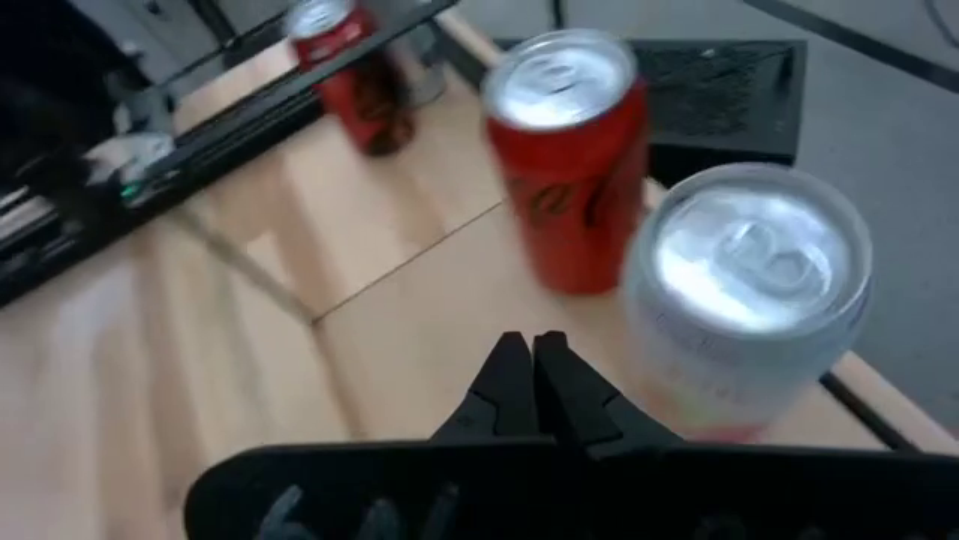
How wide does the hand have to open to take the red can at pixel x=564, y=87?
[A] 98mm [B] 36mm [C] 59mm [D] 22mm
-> [C] 59mm
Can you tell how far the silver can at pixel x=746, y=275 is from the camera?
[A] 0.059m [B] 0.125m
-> [B] 0.125m
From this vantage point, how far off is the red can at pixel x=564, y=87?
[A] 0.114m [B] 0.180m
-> [B] 0.180m
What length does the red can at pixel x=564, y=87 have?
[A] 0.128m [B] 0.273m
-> [A] 0.128m
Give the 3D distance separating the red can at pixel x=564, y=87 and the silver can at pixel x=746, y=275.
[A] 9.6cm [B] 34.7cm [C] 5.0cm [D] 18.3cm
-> [A] 9.6cm
